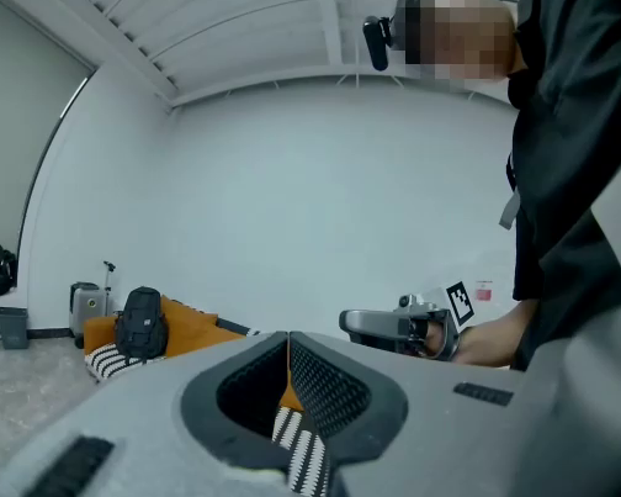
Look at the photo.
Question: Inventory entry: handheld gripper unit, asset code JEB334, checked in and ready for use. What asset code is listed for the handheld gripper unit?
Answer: The asset code listed is JEB334.

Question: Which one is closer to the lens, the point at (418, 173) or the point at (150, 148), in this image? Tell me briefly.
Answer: Pretty sure it's the point at (418, 173).

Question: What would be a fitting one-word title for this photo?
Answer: Gripper

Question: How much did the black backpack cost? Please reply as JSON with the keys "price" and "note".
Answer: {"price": null, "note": "The photo doesn't show what the backpack cost, so I can't tell."}

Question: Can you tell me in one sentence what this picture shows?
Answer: A wide-angle view past a gripper's dark jaws shows a person in dark clothing holding a handheld device with a black-and-white marker near it, in a white-walled room with luggage and orange and patterned soft furnishings in the background.

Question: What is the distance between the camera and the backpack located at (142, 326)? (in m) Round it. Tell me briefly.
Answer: Maybe 0.8 m.

